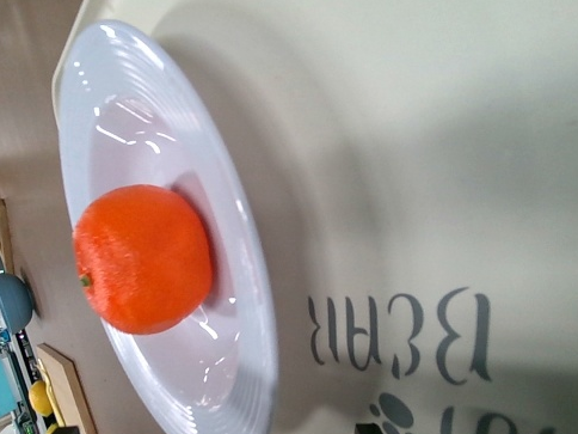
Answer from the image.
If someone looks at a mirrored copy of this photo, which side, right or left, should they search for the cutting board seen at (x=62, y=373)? right
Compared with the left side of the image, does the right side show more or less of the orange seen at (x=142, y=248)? less
